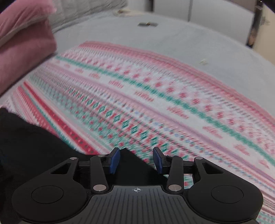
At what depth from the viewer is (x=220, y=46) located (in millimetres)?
410

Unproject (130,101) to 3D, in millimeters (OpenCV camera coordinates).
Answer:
(-16, -32, 215)

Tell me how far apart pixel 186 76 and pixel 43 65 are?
1.510 feet

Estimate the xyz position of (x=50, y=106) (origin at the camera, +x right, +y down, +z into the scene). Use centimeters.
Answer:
(-18.4, -2.8, 21.6)

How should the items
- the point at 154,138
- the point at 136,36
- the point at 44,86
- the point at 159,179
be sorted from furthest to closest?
the point at 136,36 → the point at 44,86 → the point at 154,138 → the point at 159,179

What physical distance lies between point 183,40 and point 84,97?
410 millimetres

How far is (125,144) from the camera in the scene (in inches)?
6.66

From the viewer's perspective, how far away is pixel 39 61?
0.34 metres

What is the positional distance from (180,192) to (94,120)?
0.17 m

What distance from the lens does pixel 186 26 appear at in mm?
608

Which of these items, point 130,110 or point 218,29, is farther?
point 218,29

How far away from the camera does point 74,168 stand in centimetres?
7.2

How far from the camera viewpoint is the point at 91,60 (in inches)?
11.86

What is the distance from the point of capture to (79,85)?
246mm

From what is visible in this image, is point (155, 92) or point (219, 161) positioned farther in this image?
point (155, 92)

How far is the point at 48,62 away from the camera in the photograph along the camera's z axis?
338 mm

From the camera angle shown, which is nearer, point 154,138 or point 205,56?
point 154,138

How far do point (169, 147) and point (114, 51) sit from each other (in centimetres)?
29.8

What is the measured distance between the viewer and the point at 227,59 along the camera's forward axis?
1.057ft

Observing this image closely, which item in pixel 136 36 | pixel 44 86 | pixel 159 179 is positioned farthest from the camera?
pixel 136 36

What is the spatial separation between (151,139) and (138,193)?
12.0 cm

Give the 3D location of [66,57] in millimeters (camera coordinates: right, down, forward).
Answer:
(-241, -202, 333)

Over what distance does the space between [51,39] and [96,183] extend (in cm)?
51.7
